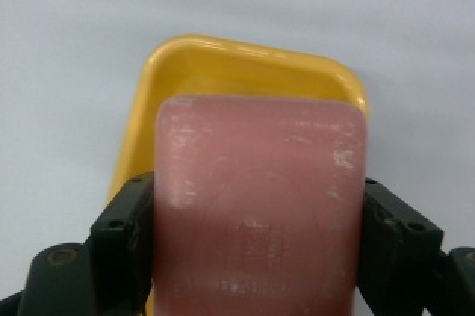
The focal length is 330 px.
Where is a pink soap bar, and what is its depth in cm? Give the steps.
Location: (259, 165)
Edges: (156, 228), (359, 232)
Apparent span = √((359 − 156)² + (232 − 228)²) = 203 px
Physical span ≈ 4.5 cm
Depth = focal length × physical span ÷ apparent span = 330 × 4.5 ÷ 203 = 7.3 cm
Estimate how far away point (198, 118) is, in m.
0.070
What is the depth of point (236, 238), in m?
0.069
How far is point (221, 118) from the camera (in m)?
0.070
